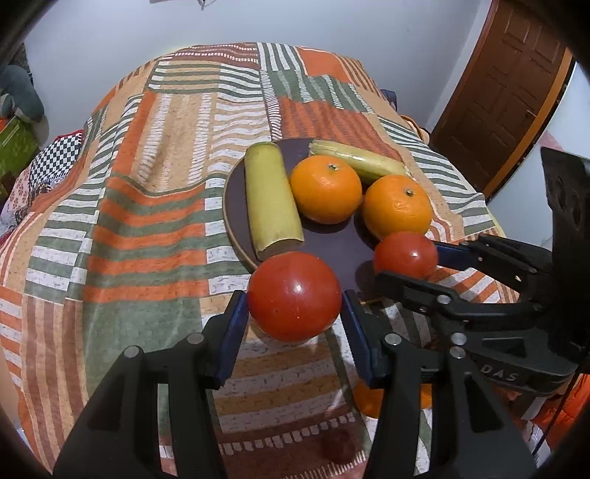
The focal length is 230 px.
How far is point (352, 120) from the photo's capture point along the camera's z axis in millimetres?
337

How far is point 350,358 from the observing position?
13.8cm

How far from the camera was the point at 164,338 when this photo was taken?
0.13 m

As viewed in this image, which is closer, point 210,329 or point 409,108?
point 210,329

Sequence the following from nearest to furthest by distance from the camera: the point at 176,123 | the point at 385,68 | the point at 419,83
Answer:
the point at 176,123, the point at 385,68, the point at 419,83

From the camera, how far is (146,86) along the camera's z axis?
231 mm

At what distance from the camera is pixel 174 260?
0.16 meters

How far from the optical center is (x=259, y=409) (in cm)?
11.1

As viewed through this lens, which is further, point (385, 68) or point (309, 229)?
point (385, 68)

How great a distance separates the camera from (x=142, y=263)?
152mm

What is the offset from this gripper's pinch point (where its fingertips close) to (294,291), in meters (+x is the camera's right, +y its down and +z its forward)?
(0.000, -0.011, -0.032)

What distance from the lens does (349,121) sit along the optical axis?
332mm

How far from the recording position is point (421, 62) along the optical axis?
1140 millimetres

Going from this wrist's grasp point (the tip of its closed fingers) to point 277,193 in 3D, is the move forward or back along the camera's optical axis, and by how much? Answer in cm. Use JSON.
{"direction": "forward", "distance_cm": 3.4}

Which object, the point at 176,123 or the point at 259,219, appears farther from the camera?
the point at 176,123

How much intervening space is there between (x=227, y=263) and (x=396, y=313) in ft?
0.46

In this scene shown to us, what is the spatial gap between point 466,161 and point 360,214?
1.99 m

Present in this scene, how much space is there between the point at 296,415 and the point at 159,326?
0.360 feet

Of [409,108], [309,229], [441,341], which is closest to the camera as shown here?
[441,341]

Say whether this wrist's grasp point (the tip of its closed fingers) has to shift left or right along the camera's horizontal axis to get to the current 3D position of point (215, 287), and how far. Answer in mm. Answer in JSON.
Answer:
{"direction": "left", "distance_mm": 58}

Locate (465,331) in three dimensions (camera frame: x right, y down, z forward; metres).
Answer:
(0.078, 0.043, 0.075)

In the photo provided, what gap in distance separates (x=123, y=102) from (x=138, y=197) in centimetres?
24.1

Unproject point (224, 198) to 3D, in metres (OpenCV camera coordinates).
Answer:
(-0.059, -0.032, 0.180)

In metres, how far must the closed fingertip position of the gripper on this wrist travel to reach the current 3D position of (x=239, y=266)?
0.06

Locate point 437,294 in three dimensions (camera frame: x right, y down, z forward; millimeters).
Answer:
(77, 31, 103)

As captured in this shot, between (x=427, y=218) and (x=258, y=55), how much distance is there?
46.5 cm

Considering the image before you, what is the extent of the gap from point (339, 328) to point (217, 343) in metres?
0.10
